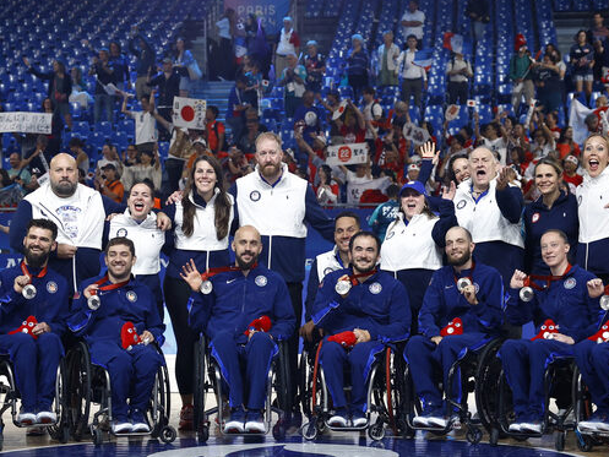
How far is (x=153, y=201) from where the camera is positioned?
8.66 m

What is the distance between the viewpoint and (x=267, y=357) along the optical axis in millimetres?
7395

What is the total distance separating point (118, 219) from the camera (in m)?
8.42

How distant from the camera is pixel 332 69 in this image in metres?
17.8

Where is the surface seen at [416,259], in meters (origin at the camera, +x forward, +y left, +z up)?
(8.29, -0.72, -0.20)

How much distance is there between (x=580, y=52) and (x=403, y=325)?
816 cm

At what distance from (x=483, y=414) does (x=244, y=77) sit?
9.52 meters

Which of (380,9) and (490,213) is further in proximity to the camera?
(380,9)

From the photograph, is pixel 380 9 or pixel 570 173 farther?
pixel 380 9

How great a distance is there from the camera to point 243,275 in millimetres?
8005

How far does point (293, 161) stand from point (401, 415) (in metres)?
5.60

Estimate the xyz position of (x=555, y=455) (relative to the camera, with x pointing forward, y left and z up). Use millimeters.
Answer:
(7103, -1397, -1262)

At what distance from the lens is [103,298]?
309 inches

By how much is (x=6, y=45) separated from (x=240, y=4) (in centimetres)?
385

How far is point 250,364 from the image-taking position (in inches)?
292

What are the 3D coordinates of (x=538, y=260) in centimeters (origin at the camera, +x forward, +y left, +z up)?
(794, -145, -20)

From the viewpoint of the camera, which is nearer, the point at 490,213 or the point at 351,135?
the point at 490,213

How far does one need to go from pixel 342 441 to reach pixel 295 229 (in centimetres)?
144

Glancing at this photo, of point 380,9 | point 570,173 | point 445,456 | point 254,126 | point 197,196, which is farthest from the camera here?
point 380,9

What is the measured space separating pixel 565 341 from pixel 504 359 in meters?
0.36

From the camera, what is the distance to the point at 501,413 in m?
7.37

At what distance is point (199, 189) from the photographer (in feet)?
26.7

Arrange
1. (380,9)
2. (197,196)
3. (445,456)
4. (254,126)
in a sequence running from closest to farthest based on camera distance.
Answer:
(445,456) → (197,196) → (254,126) → (380,9)
